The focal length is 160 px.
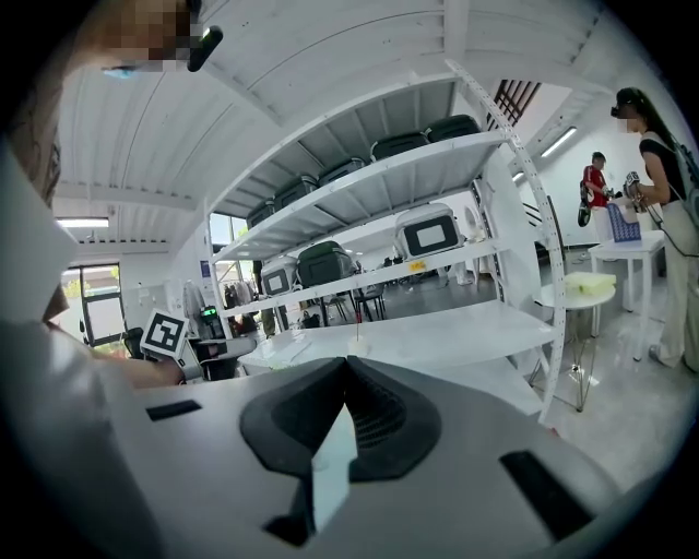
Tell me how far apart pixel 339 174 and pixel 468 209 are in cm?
285.2

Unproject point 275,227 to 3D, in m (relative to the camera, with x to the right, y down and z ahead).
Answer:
(-0.455, -0.299, 0.947)

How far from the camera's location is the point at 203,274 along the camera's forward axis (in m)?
3.523

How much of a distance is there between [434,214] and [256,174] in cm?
115.2

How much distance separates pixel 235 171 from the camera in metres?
1.667

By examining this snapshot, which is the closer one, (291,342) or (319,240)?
(291,342)

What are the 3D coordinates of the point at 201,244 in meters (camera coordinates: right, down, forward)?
(-4.087, -0.885, 3.610)

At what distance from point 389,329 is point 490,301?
77.9 cm

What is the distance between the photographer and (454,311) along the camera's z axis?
102.8 cm

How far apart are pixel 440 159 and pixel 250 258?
1609mm

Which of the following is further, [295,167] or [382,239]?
[382,239]

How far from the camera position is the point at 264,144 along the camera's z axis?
4.772ft

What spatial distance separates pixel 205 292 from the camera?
3.454 meters

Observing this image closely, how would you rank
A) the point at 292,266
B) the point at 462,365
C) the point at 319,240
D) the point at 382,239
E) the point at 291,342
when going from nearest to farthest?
the point at 462,365, the point at 292,266, the point at 291,342, the point at 319,240, the point at 382,239

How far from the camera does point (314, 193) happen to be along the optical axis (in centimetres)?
70.4

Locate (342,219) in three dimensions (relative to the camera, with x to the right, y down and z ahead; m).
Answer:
(-0.052, -0.409, 1.164)

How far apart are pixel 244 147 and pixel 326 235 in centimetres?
163.0

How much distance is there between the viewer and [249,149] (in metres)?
1.502

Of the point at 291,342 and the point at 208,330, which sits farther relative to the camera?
the point at 208,330

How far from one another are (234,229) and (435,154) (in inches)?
246.60

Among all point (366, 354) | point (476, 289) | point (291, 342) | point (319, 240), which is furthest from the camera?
point (476, 289)

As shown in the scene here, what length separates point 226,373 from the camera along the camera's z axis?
23.5 cm

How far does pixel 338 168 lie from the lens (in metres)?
0.802
